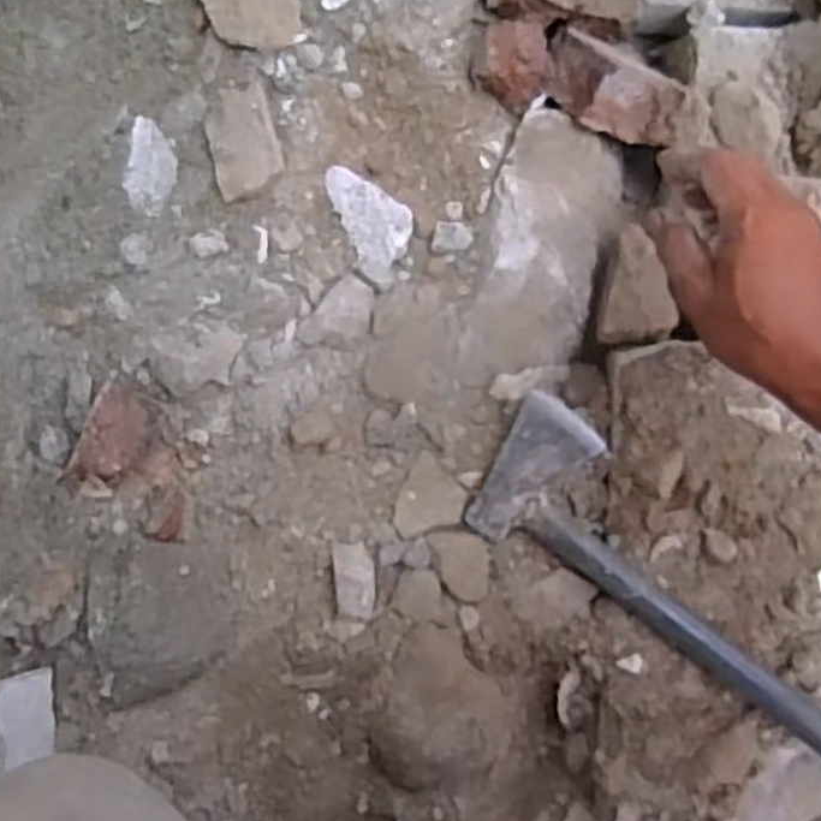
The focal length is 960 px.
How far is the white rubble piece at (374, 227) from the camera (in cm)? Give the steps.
Edge pixels: (337, 166), (385, 289)
True size ≈ 8.9 cm
Apparent size = √((385 - 337)² + (289 - 166)²) = 132 px
Distance = focal length × true size / apparent size = 960 × 8.9 / 132 = 64.7 cm
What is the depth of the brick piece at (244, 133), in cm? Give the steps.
Edge pixels: (223, 88), (256, 194)
True size ≈ 7.5 cm
Apparent size = √((256 - 223)² + (194 - 88)²) = 111 px
Distance = focal length × true size / apparent size = 960 × 7.5 / 111 = 64.9 cm
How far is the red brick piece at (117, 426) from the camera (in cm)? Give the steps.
Edge pixels: (128, 380), (84, 482)
True size ≈ 7.1 cm
Apparent size = √((128 - 84)² + (482 - 380)²) = 111 px
Distance = focal length × true size / apparent size = 960 × 7.1 / 111 = 61.4 cm
